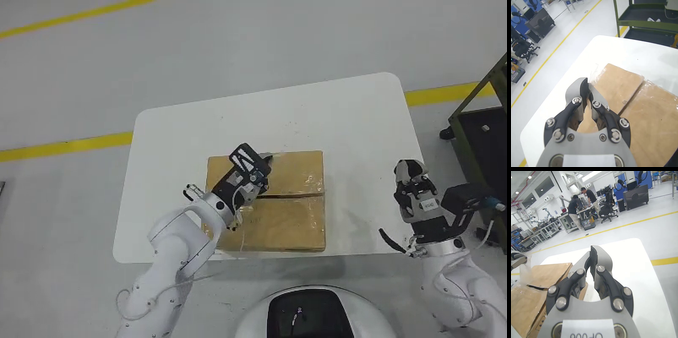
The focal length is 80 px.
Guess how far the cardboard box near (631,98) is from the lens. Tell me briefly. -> 19.1 centimeters.
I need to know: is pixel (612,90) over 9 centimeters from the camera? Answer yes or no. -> yes
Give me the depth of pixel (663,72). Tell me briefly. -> The camera is 34.5 centimeters from pixel (663,72).
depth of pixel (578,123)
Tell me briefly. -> Approximately 9.6 centimeters.
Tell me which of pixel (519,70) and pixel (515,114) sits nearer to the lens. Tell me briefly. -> Pixel (515,114) is in front.
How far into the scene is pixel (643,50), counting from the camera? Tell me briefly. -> 42.1 centimeters from the camera.
